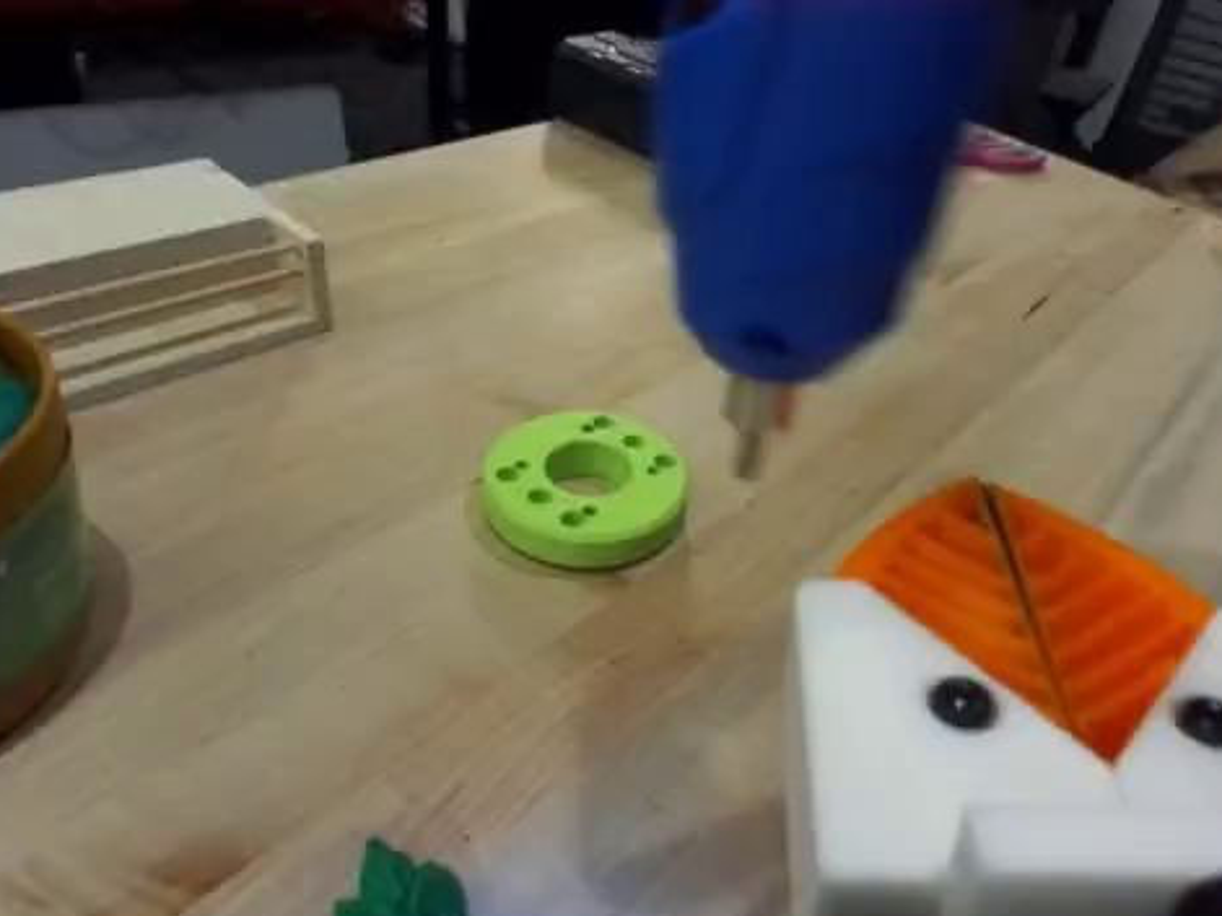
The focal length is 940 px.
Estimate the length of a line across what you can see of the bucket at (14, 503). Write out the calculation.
Physical span ≈ 12.5 cm
Opposite edges: (14, 323), (14, 730)
Apparent span = 730 − 323 = 407 px
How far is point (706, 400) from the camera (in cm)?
50.0
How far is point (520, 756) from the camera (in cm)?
31.7
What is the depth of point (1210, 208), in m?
1.472
